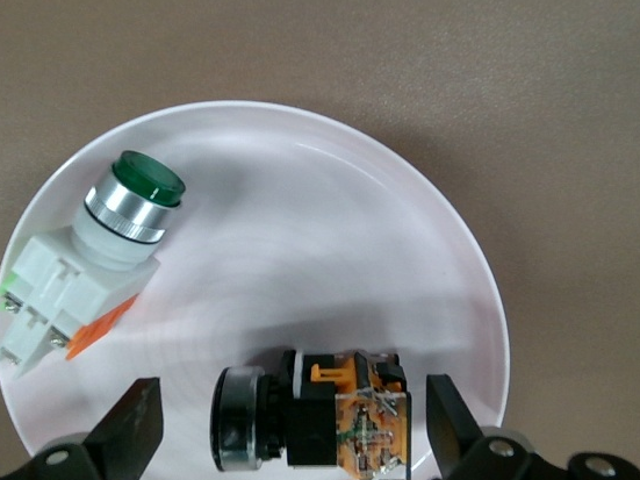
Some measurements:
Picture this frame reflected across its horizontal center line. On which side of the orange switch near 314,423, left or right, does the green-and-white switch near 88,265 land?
Left.
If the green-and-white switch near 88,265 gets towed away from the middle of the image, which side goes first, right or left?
Left.
